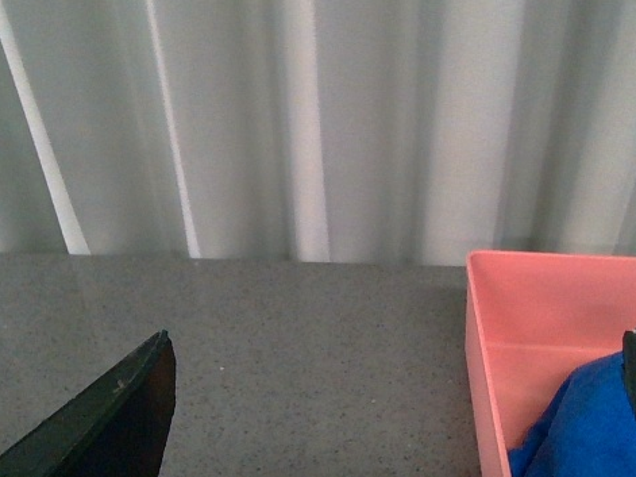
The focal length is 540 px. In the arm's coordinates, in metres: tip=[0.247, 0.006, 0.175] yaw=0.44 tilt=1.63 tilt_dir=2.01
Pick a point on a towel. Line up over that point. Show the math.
Towel: at (584, 469)
Going straight down, the gripper lands: below the image
Offset right in the image ≈ 0.137 m
Offset up in the image ≈ 0.147 m
Image right, in the arm's axes = (cos(yaw), sin(yaw)) = (cos(0.44), sin(0.44)) = (0.905, 0.426)
Image up, in the arm's axes = (-sin(yaw), cos(yaw)) = (-0.426, 0.905)
Move = offset right × image right + offset up × image up = 0.137 × (0.905, 0.426) + 0.147 × (-0.426, 0.905) = (0.061, 0.191) m
Goal = tip + move = (0.247, 0.006) + (0.061, 0.191) = (0.308, 0.197) m
Length of the move = √(0.061² + 0.191²) = 0.201 m
Lined up already (within 0.02 m)? 0.201 ≥ 0.02, so no
